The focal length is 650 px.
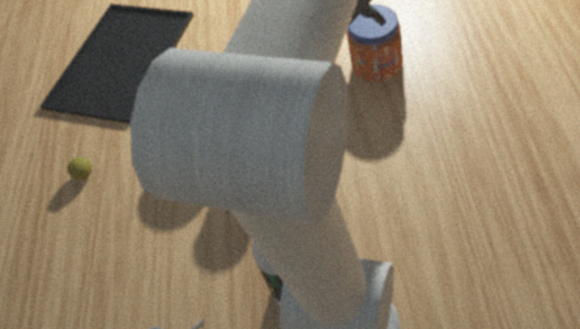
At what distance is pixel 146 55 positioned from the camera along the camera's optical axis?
1093 mm

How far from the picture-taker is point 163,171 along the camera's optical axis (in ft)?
1.132

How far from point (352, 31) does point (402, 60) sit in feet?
0.348

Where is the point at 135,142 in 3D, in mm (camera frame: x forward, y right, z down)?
(343, -81, -12)

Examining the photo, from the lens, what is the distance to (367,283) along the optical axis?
2.053 feet

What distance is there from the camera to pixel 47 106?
1.055 m

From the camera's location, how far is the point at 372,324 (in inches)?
24.18

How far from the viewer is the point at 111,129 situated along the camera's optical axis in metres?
1.014

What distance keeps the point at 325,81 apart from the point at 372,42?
59.1cm

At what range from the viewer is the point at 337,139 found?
0.373 m

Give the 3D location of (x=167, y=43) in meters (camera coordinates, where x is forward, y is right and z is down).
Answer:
(1.101, -0.209, -0.207)

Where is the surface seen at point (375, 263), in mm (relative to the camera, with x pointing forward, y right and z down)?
(654, 86, 98)

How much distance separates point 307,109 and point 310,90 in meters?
0.011

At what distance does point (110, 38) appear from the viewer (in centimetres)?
113.5

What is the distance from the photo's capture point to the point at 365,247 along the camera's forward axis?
32.35 inches
